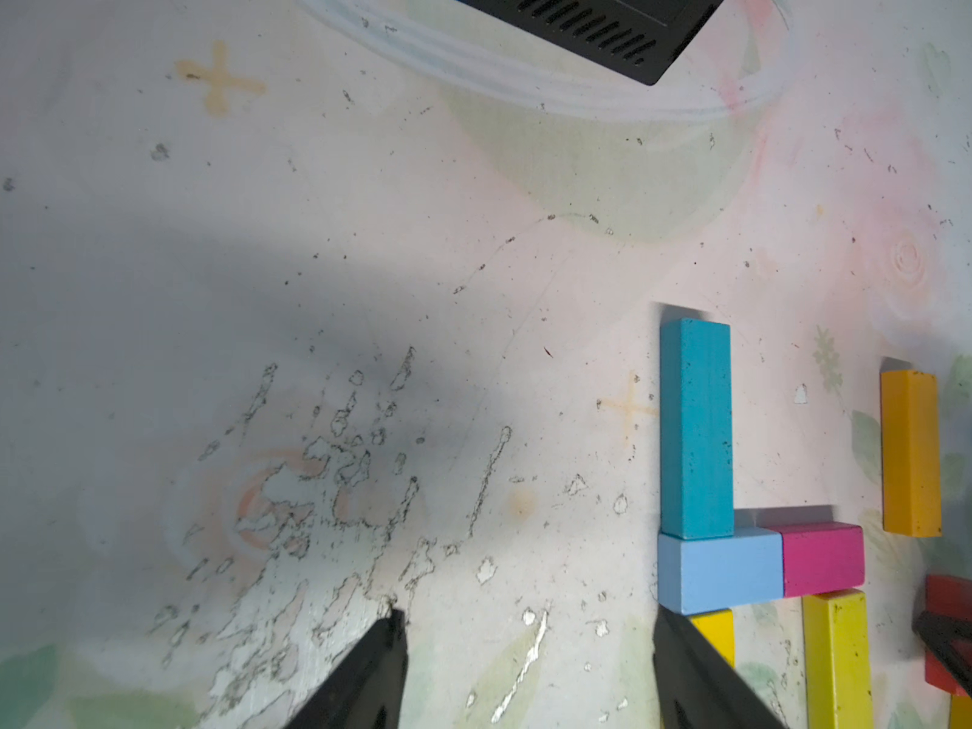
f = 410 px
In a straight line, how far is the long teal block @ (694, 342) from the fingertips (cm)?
The distance separating the long teal block @ (694, 342) from the fingertips is 12.7cm.
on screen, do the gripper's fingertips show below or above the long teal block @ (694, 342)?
The gripper's fingertips appear below the long teal block @ (694, 342) in the frame.
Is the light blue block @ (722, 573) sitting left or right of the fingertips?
The light blue block @ (722, 573) is positioned to the gripper's right.
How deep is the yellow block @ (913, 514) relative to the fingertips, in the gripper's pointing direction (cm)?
The approach depth from the fingertips to the yellow block @ (913, 514) is about 10.8cm.
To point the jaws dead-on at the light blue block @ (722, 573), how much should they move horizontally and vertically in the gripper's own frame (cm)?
To line the gripper up with the light blue block @ (722, 573) in its own frame, it should move 8.1cm to the right and 5.9cm down.
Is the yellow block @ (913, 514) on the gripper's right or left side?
The yellow block @ (913, 514) lies to the gripper's right.
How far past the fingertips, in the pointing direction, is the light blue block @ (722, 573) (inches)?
In the gripper's forward direction, the gap from the tips to the light blue block @ (722, 573) measures 2.3in.
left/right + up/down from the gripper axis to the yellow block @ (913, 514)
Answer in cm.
The alignment correction needed for the yellow block @ (913, 514) in the gripper's own frame is 21.1cm to the right and 7.5cm down.
